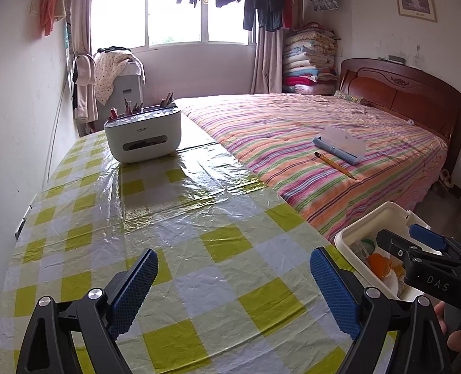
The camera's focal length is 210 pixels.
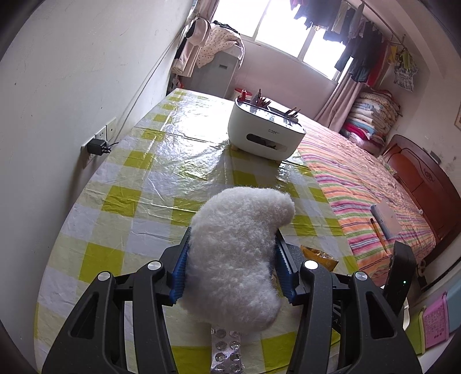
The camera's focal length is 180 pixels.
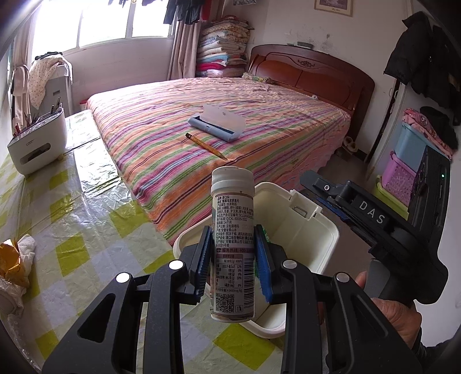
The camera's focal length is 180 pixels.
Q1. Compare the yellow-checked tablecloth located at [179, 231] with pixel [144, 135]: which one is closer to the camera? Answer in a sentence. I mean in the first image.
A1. I'd say the yellow-checked tablecloth located at [179, 231].

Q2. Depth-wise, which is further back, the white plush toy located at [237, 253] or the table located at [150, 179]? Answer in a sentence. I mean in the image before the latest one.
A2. The farther one is the table.

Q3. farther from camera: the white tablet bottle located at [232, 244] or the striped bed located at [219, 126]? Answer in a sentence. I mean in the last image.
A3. The striped bed, it's more distant.

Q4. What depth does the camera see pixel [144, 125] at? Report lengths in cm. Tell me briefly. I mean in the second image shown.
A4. Maybe 42.1cm.

